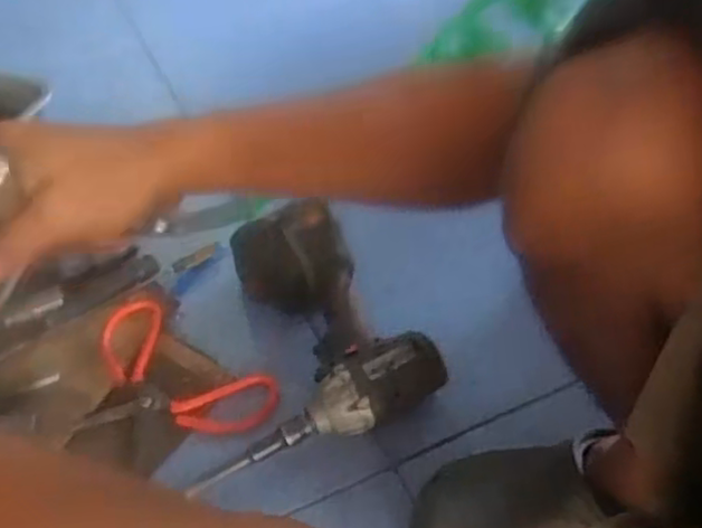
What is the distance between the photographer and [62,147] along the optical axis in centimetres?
36.5

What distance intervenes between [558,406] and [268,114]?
0.44m

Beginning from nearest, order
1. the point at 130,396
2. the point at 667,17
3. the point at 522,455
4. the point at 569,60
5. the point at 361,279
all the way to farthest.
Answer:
the point at 667,17 < the point at 569,60 < the point at 522,455 < the point at 130,396 < the point at 361,279

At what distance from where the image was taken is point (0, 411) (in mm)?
658

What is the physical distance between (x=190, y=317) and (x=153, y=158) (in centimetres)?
41.1

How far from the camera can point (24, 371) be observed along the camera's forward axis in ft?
2.30

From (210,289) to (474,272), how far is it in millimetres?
288

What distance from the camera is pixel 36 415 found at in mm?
663

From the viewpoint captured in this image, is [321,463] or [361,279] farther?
[361,279]

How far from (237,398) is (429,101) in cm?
39.5

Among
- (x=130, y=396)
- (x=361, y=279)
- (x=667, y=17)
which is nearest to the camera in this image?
(x=667, y=17)

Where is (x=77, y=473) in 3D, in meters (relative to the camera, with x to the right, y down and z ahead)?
(-0.096, 0.073, 0.257)

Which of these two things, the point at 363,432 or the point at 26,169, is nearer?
the point at 26,169

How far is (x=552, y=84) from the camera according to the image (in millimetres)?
275

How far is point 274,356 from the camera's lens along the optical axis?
29.21 inches

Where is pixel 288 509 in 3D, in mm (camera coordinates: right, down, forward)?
(-53, 211, 632)

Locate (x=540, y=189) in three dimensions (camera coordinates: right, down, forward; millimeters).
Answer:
(76, -30, 296)

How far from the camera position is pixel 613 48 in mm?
256

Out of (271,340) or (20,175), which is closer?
(20,175)

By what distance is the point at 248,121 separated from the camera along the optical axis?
409mm

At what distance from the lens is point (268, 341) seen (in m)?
0.76

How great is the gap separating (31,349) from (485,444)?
1.469 ft
